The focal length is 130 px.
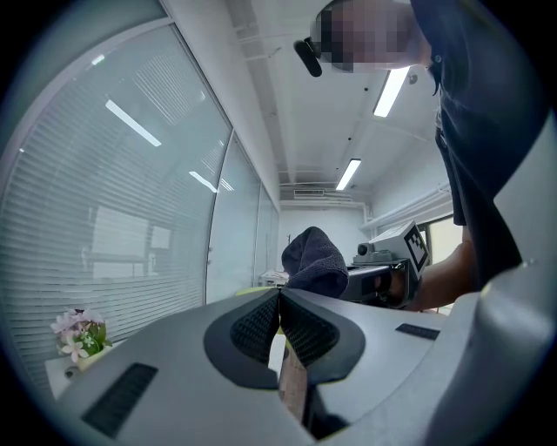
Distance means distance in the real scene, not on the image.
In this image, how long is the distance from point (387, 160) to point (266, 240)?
3.233 meters

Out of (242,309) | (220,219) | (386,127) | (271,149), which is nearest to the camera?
(242,309)

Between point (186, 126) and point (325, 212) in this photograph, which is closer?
point (186, 126)

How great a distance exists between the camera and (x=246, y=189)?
155.5 cm

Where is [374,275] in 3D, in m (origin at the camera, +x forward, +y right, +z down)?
(0.125, 0.109, 0.058)

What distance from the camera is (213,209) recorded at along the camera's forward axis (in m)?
0.944

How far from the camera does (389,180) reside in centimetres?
263.1

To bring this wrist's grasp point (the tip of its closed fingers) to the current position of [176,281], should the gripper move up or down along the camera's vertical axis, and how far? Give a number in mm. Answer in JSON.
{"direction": "down", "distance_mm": 267}

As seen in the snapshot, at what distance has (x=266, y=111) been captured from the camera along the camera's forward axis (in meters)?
1.875

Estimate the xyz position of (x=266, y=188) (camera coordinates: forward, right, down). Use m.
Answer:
(2.397, -0.225, -0.670)

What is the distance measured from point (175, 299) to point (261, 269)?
1692mm

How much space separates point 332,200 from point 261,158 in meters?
2.550

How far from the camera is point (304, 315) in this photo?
7.5 centimetres

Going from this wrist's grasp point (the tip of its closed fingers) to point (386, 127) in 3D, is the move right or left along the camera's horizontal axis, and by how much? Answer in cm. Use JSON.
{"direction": "right", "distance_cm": 184.6}

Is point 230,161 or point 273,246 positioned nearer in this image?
point 230,161

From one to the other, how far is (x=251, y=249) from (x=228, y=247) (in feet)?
1.901

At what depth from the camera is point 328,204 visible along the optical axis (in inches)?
147.80

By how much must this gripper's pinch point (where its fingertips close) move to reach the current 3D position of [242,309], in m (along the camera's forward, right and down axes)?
(-0.042, -0.029, -0.004)

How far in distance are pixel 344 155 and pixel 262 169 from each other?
1.918m

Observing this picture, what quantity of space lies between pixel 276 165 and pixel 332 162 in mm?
1391

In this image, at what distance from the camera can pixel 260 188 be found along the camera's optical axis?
2090 mm

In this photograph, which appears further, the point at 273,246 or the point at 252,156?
the point at 273,246

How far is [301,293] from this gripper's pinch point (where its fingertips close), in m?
0.017

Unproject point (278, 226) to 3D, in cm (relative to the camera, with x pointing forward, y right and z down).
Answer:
(372.2, -2.2, 7.0)

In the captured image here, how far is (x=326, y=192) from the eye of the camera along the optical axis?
3672 millimetres

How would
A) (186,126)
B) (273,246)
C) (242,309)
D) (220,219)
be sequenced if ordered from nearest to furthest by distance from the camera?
(242,309) → (186,126) → (220,219) → (273,246)

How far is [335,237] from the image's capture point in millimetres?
3672
